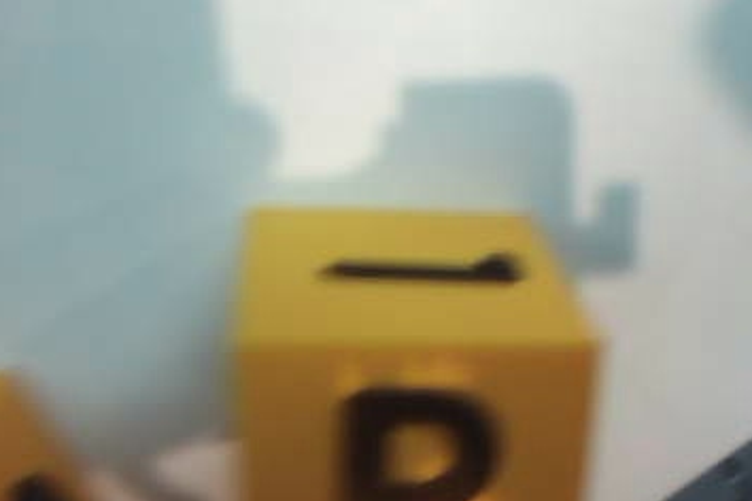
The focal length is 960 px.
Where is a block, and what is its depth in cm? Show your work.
Position in the image: (413, 349)
Edge pixels: (238, 423), (587, 423)
Apparent size = 587 - 238 = 349 px
Physical size ≈ 4.8 cm
Depth = focal length * physical size / apparent size = 960 * 4.8 / 349 = 13.2 cm
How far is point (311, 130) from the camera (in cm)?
16.8
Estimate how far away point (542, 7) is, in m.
0.168
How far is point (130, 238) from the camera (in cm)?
16.9
